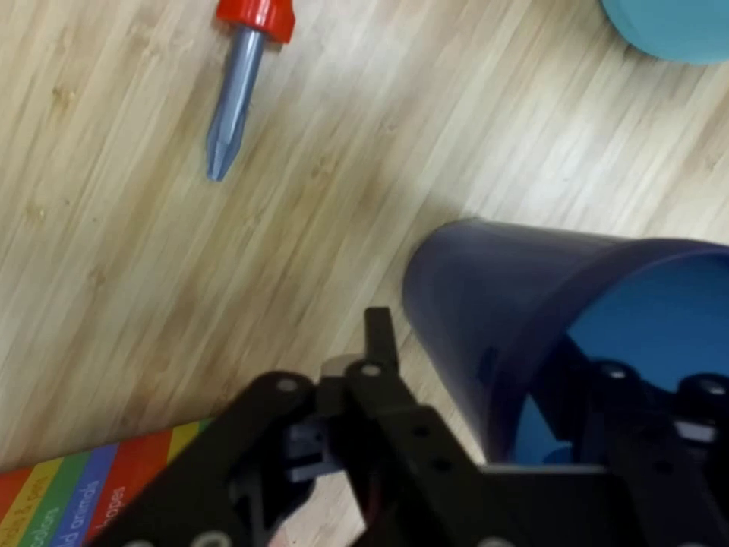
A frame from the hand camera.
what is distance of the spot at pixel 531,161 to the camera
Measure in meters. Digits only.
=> 0.239
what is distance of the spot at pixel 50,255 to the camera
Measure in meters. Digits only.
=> 0.199
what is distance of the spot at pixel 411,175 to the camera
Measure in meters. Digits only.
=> 0.227
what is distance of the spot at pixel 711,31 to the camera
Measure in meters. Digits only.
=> 0.189
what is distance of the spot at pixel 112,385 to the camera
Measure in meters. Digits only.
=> 0.218
